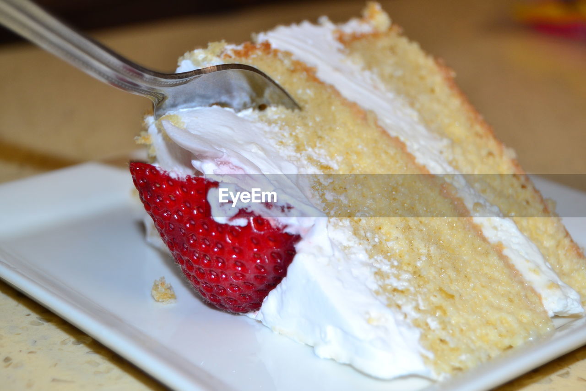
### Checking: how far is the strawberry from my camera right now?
18.0 cm

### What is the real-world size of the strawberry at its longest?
3.5 cm

